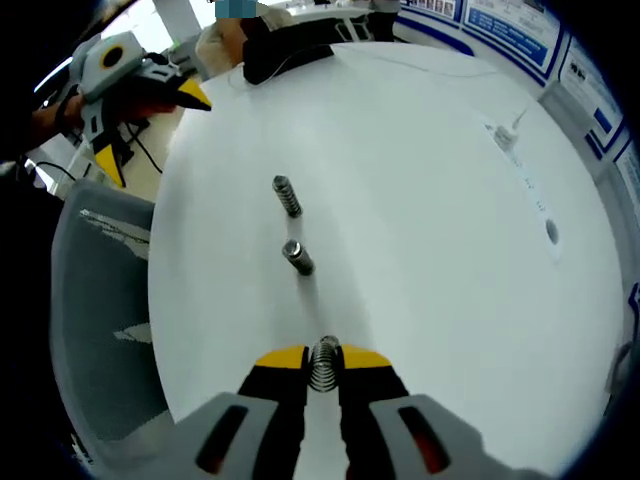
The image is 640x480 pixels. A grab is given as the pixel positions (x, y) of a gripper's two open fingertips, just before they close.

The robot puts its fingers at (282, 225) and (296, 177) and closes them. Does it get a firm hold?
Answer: Yes

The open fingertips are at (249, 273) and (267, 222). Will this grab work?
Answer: No

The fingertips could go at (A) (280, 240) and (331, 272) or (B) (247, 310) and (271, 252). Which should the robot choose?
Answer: A

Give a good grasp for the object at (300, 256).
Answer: [[283, 274], [318, 247]]

